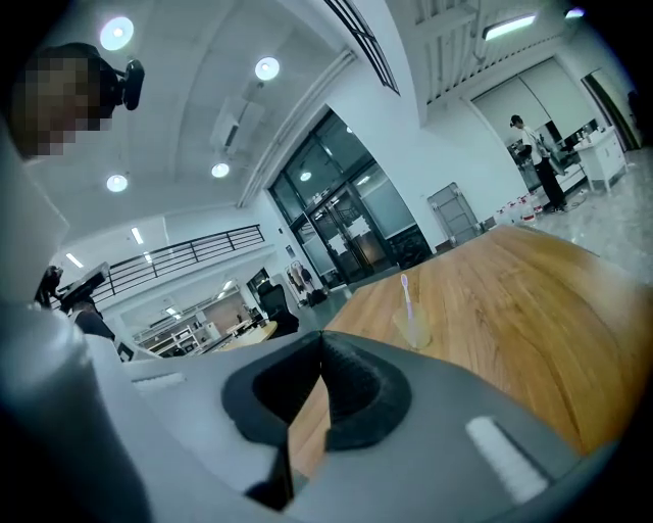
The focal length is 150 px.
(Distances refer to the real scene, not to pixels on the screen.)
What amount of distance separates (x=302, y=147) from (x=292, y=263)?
3544 mm

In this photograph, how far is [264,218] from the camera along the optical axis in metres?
5.091

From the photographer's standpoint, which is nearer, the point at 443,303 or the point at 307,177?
the point at 443,303

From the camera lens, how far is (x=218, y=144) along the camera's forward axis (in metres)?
2.945

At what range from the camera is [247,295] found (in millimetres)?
6718

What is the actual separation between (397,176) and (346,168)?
1.337 meters

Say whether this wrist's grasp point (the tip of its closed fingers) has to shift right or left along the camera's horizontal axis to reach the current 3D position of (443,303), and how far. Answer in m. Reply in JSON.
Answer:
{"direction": "right", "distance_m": 0.367}

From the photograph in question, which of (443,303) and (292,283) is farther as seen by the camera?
(292,283)

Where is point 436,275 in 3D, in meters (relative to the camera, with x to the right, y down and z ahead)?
(0.485, 0.079, 0.577)

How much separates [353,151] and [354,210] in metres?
1.432

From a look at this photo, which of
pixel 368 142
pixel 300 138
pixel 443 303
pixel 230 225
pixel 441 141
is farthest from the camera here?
pixel 230 225

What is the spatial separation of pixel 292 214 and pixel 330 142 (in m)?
2.413

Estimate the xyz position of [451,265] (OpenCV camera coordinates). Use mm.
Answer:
(560, 35, 562)

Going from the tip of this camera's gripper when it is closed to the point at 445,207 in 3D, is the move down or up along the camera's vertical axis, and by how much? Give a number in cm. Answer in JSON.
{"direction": "up", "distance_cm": 90.8}

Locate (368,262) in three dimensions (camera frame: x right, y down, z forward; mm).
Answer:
(1138, 126, 3822)

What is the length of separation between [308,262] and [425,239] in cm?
336.6

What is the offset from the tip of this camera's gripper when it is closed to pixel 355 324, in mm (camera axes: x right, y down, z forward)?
(140, 232, 506)

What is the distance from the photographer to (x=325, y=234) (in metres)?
4.325

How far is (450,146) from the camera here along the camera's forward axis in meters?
1.839

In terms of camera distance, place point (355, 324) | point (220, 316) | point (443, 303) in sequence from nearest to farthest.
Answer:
1. point (443, 303)
2. point (355, 324)
3. point (220, 316)

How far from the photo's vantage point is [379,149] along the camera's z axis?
2618mm

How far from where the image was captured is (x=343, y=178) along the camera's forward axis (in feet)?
11.352

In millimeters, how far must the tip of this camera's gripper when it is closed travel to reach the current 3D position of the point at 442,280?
615

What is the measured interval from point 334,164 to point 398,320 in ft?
13.343

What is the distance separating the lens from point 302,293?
4.801 metres

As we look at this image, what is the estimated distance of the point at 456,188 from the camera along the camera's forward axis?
1.984 meters

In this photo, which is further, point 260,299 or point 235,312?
point 235,312
